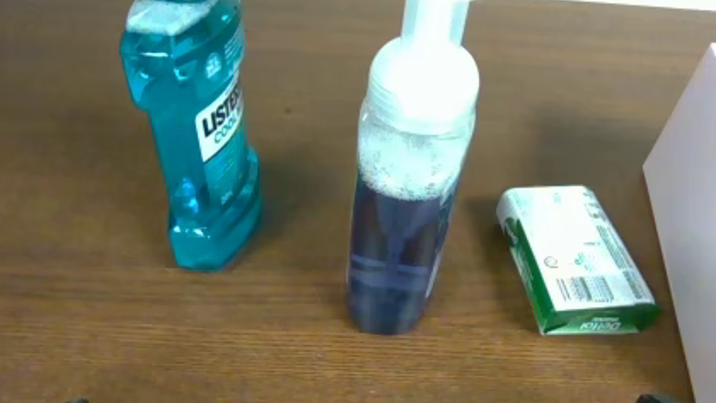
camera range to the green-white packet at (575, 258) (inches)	11
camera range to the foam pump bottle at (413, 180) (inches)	8
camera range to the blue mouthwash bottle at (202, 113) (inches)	9
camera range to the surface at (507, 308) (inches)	11
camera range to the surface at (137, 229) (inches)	12
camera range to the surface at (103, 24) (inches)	19
